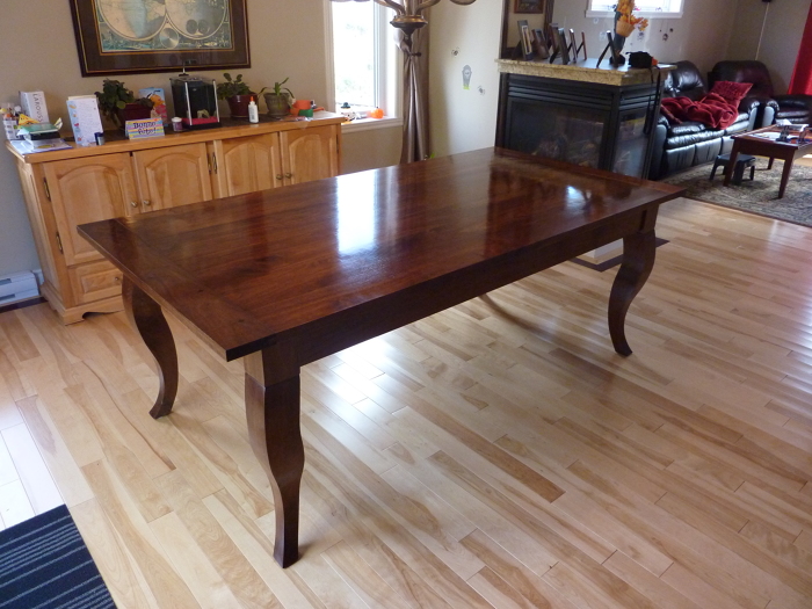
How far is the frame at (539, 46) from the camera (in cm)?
424.8
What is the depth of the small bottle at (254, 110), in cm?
331.2
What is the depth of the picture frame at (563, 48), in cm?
373.4
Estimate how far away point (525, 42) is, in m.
4.001
